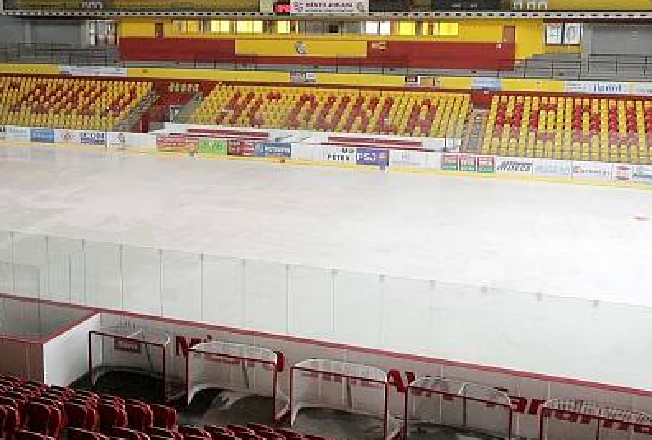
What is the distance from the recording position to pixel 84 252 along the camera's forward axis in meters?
12.2

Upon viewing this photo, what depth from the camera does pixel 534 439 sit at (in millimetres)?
9725

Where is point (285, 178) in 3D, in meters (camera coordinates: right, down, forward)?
(-1.57, -1.64, 28.44)

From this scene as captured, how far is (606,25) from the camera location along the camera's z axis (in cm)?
3767

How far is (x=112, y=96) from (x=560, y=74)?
24.2 meters

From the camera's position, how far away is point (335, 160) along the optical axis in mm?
32089

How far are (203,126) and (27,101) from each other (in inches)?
486

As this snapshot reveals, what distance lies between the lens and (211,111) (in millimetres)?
37883

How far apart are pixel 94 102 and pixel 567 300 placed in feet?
114

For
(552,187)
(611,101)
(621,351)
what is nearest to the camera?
(621,351)

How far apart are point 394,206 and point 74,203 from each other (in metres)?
10.1

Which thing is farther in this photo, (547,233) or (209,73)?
(209,73)

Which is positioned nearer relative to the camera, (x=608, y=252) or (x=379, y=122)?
(x=608, y=252)

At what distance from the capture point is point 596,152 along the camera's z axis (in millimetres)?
29496

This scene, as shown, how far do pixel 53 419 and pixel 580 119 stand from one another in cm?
2979

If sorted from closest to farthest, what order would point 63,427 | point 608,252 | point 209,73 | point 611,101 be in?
point 63,427 → point 608,252 → point 611,101 → point 209,73

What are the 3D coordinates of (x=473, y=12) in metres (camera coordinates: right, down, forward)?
(7.64, -10.75, 36.89)

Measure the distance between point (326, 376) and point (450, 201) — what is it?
15.3 m

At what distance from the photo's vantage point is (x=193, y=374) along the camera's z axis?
1090cm

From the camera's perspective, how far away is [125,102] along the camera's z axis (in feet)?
131

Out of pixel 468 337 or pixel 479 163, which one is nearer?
pixel 468 337

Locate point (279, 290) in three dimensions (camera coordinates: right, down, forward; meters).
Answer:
(-0.75, 1.13, 11.77)

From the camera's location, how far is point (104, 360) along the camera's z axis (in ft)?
38.0
